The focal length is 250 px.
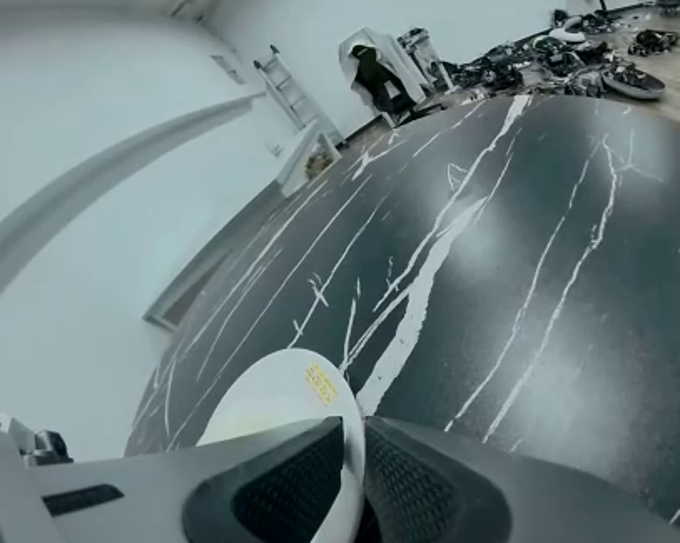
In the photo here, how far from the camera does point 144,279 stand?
1.117 m

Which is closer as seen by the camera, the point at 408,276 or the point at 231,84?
the point at 408,276

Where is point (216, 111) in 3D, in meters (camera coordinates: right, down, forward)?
(-1.266, -1.633, 2.227)

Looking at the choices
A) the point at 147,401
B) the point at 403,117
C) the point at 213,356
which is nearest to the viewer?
the point at 213,356

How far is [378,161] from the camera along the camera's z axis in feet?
1.061

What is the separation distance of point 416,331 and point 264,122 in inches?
147.21

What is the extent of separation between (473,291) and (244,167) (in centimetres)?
258.6

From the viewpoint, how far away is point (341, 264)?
215 mm

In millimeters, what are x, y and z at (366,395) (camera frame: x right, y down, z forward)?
(13, 64, 121)

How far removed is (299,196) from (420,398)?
1.416 feet

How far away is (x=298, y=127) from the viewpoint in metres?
3.783

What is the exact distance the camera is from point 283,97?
135.98 inches

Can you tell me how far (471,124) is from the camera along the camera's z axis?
0.233m

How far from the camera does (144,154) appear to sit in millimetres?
1408

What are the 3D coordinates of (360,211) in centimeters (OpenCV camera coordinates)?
(2.1, -6.3, 25.9)

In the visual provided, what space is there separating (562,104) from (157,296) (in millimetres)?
1316

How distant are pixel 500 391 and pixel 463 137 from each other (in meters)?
0.241

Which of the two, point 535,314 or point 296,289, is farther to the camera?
point 296,289

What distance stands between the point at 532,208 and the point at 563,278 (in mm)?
54

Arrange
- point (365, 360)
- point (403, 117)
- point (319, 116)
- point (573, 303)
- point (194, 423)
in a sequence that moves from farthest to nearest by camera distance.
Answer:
point (319, 116)
point (403, 117)
point (194, 423)
point (365, 360)
point (573, 303)

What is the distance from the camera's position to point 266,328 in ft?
0.757

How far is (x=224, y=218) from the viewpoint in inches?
34.22

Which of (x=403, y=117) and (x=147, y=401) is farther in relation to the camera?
(x=403, y=117)
